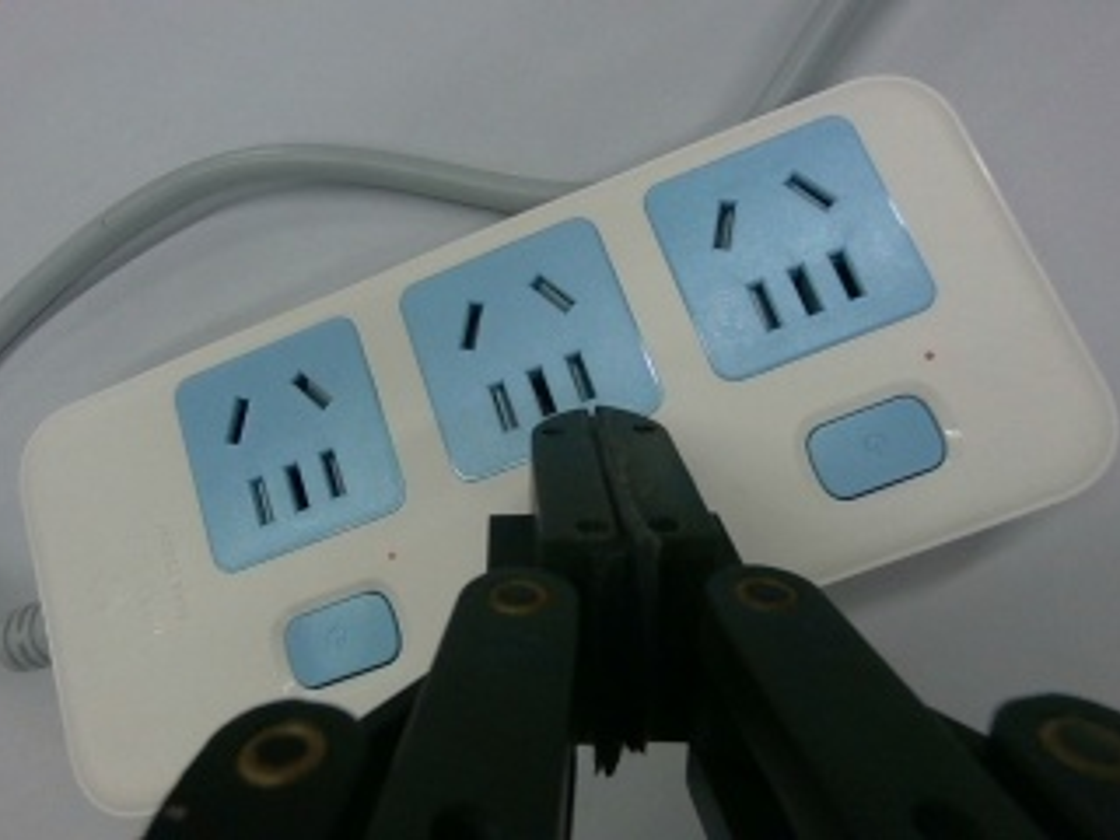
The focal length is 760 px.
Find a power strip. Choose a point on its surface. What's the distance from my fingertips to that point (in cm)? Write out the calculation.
Where the fingertips would meet: at (600, 463), depth ≈ 11.2 cm
Power strip: at (782, 292), depth ≈ 11.5 cm
Ahead = object depth − fingertip depth = 11.5 − 11.2 = 0.3 cm
Right of the fingertips ≈ 2.8 cm
Down from the fingertips ≈ -2.6 cm
Total distance = √(ahead² + right² + down²) = √(0.3² + 2.8² + (-2.6)²) = 3.8 cm
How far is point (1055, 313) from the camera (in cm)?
10.9
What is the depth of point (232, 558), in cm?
12.2
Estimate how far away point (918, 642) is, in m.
0.129
